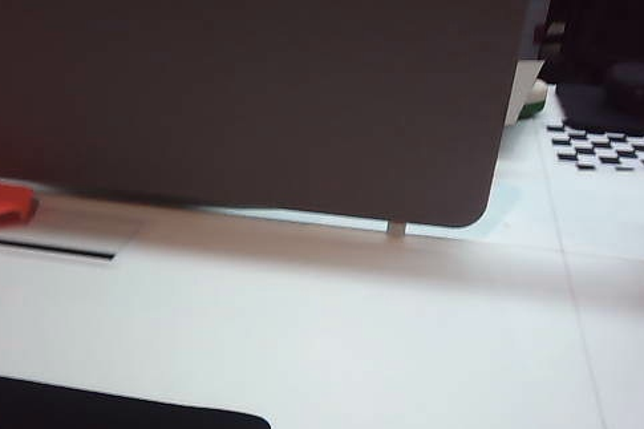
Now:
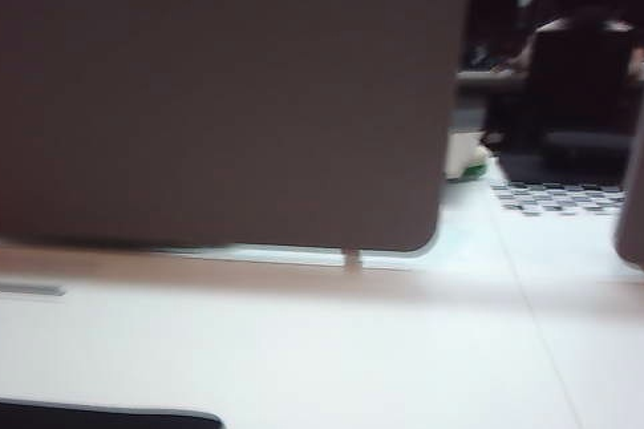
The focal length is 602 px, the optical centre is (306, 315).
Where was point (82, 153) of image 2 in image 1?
[128, 110]
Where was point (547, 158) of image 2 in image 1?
[610, 94]
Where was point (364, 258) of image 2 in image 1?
[408, 226]
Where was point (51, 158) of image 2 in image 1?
[96, 114]
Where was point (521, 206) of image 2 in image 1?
[576, 156]
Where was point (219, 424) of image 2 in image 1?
[268, 425]
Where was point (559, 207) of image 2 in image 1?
[617, 159]
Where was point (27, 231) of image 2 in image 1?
[73, 183]
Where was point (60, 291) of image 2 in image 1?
[110, 254]
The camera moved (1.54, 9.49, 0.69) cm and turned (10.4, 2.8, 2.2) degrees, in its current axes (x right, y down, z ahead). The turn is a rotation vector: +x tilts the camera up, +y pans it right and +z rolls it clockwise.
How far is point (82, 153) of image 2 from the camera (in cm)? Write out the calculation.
Same point in image 1: (128, 110)
Lens distortion: small
Without the rotation = (128, 110) rotated by (-10.4, -2.8, -2.2) degrees = (98, 231)
Disparity in y = 231 - 153 = 78 px
Pixels from centre = 231 - 315 = -84 px
Depth = (focal length · move down - pixels from centre · move ahead) / disparity = (602 · 9.49 - (-84) · 0.69) / 78 = (5712.98 - (-57.96)) / 78 = 5770.94 / 78 = 74.0 cm
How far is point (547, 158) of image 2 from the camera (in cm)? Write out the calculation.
Same point in image 1: (610, 94)
Lens distortion: small
Without the rotation = (610, 94) rotated by (-10.4, -2.8, -2.2) degrees = (554, 205)
Disparity in y = 205 - 158 = 47 px
Pixels from centre = 205 - 315 = -110 px
Depth = (focal length · move down - pixels from centre · move ahead) / disparity = (602 · 9.49 - (-110) · 0.69) / 47 = (5712.98 - (-75.9)) / 47 = 5788.88 / 47 = 123.2 cm
